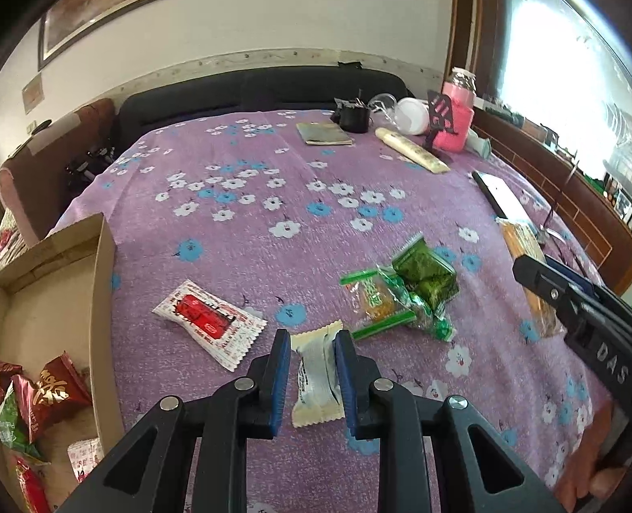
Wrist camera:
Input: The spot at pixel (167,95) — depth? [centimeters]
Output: Roughly 100.5 centimeters from the viewpoint.
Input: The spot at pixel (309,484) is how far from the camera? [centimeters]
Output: It's about 8.4 centimeters away.
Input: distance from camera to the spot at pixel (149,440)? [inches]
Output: The camera is 1.7 inches from the spot at pixel (149,440).
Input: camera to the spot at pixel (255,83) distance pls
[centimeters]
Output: Somewhere near 108.7 centimeters.
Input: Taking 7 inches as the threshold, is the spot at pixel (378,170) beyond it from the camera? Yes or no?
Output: yes
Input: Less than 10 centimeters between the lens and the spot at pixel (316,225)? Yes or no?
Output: no
